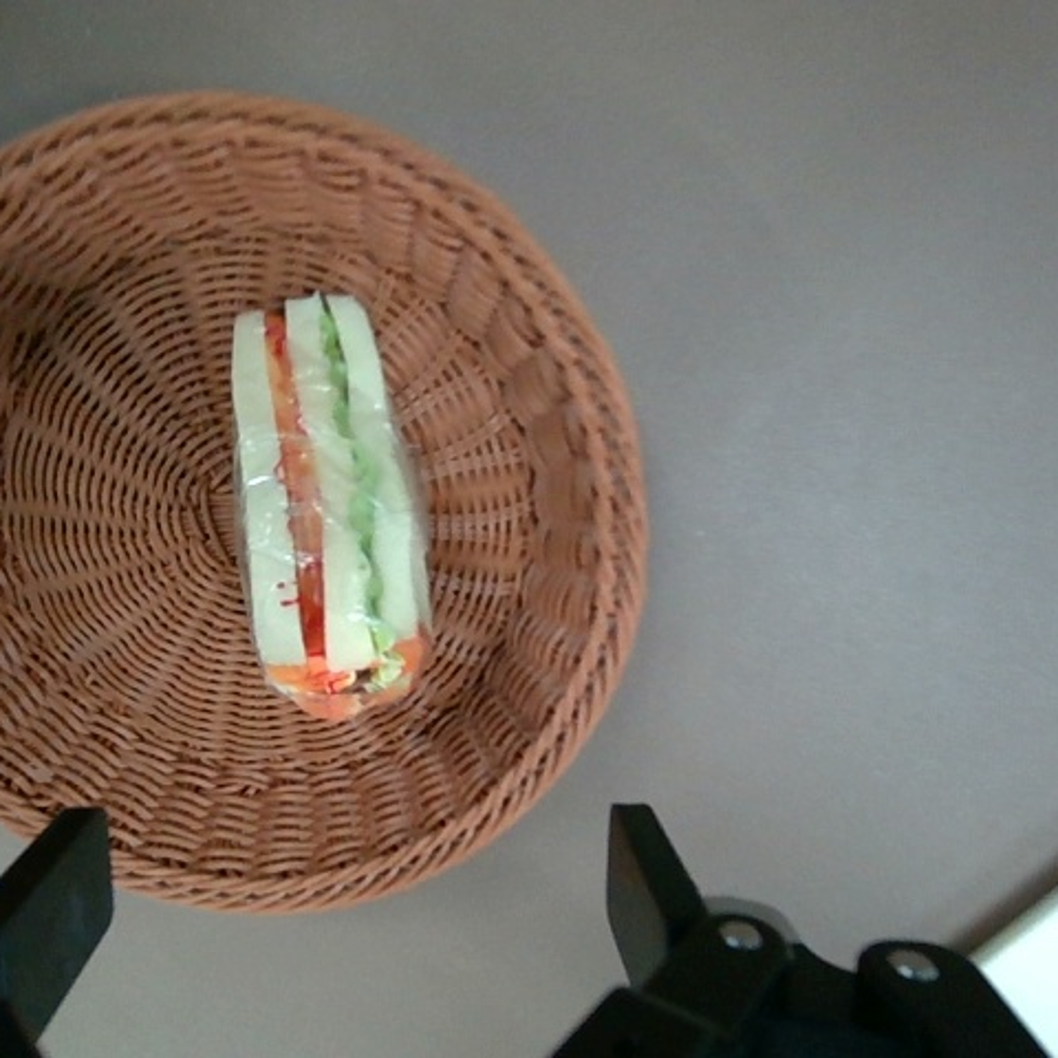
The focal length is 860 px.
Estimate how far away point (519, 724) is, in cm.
32.2
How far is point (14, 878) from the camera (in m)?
0.121
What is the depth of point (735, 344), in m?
0.333
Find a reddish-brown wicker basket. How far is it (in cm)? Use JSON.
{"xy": [23, 660], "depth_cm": 35.0}
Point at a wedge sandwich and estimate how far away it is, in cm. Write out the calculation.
Pixel: (327, 510)
Opposite edges: (238, 517), (414, 497)
Apparent size = √((414 - 238)² + (517 - 497)²) = 177 px
Physical size ≈ 5.1 cm
Distance = focal length · physical size / apparent size = 860 · 5.1 / 177 = 24.8 cm
